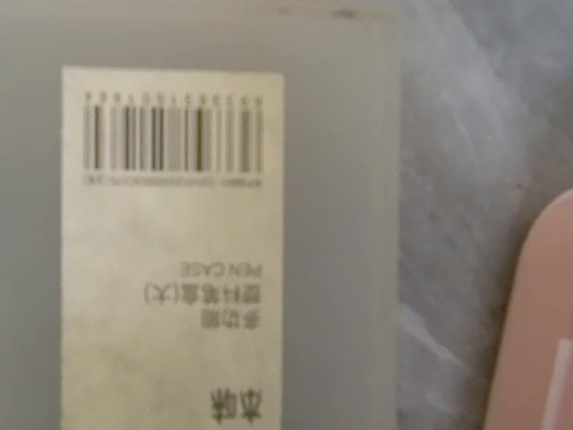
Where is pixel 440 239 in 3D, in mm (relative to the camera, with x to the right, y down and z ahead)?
(32, 6, 128)

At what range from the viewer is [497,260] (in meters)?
0.13

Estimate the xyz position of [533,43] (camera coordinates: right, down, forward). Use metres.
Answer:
(0.052, -0.035, 0.139)

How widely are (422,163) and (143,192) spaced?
0.07 m

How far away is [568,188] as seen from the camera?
14.0 cm

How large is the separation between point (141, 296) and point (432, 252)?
76 millimetres

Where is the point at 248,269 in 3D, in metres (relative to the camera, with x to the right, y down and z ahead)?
(-0.006, 0.007, 0.075)

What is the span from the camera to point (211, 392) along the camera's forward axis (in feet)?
0.24

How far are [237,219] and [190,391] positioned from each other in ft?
0.08

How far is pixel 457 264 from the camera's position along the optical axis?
12.9cm

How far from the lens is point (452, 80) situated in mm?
131

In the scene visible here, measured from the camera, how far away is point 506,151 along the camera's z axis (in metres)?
0.14

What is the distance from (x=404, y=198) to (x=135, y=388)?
76mm

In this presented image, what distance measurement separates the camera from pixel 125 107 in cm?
6.9

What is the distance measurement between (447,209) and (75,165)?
0.09 meters

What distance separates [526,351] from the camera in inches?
4.75

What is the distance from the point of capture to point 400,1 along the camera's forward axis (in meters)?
0.13
